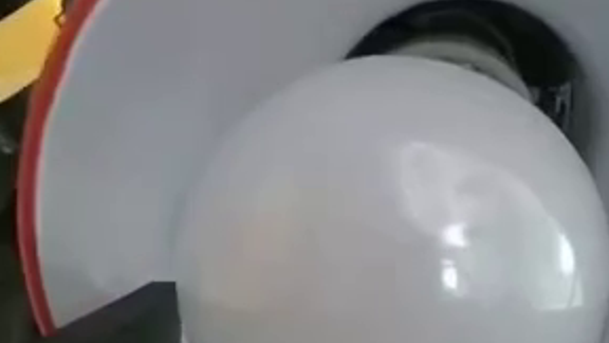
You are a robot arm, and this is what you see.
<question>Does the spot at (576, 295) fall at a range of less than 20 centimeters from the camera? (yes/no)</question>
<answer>yes</answer>
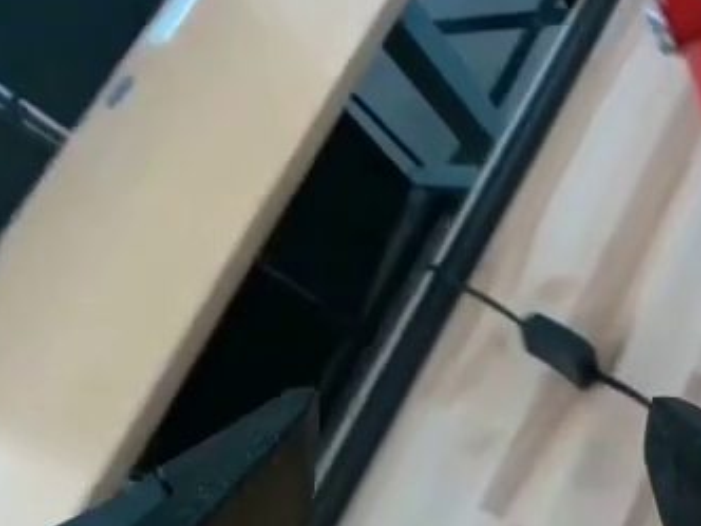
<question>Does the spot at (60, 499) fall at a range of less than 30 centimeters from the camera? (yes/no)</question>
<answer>no</answer>
